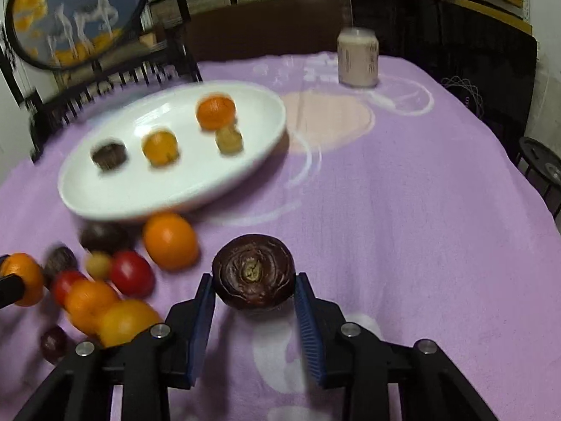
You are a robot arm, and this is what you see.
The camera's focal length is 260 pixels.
Want the white plate at (x=133, y=191) farther from the image centre? Push it from which side, left or right?
Answer: Right.
If this photo were mirrored top-to-bottom, would the red tomato at (x=133, y=277) appear on the left or right of the dark fruit at (x=254, y=271)?
Answer: Left.
In the image, which direction should the dark fruit at (x=254, y=271) be nudged to increase its distance from the red tomato at (x=133, y=277), right or left?
Answer: Right.
